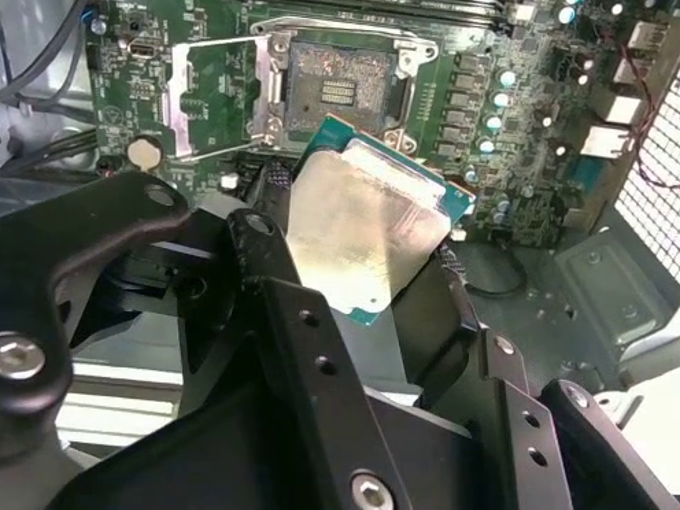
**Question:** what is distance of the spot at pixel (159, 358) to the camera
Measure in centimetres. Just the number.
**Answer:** 24.0

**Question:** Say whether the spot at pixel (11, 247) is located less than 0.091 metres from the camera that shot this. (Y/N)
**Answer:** Y

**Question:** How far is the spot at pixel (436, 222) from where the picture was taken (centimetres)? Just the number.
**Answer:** 14.2

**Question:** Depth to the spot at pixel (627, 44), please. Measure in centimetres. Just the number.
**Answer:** 29.0

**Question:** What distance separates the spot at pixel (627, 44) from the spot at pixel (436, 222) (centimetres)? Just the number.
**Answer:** 21.9

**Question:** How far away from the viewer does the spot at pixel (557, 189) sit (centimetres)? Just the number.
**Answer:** 35.1

